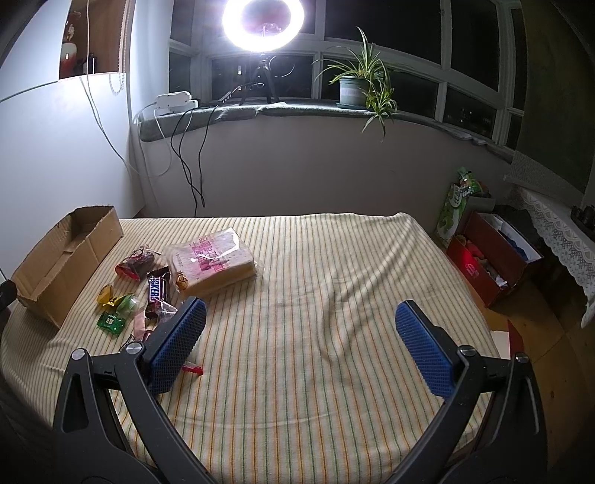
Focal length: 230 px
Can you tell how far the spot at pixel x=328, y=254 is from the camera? It's roughly 346 mm from the lens.
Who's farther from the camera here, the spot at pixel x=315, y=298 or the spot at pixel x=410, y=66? The spot at pixel x=410, y=66 lies farther out.
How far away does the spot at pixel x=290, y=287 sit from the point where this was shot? It's about 289 mm away.
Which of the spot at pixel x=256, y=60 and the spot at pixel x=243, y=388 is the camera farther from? That's the spot at pixel x=256, y=60.
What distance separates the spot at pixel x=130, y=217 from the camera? It's roughly 656 mm from the lens.
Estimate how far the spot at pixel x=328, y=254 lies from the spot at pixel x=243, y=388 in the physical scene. Approximately 228 mm.
